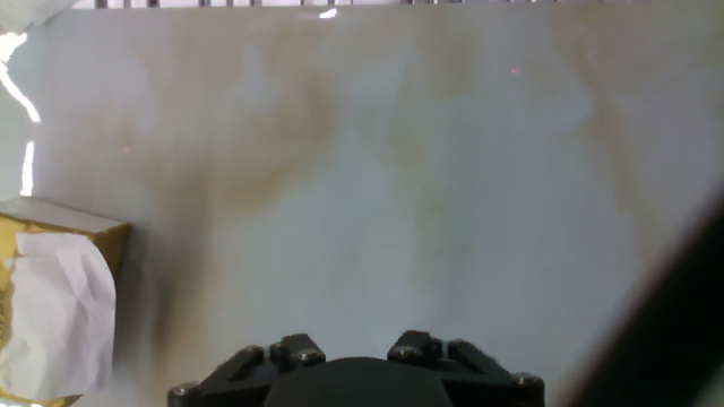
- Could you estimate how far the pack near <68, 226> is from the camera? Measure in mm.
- 362 millimetres
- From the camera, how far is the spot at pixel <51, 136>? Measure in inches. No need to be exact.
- 16 inches
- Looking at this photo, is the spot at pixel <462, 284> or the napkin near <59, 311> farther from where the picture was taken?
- the spot at pixel <462, 284>
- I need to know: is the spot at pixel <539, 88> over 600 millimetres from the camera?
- no
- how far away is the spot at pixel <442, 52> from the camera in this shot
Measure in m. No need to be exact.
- 0.41 metres
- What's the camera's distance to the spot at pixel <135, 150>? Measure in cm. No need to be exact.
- 41 centimetres
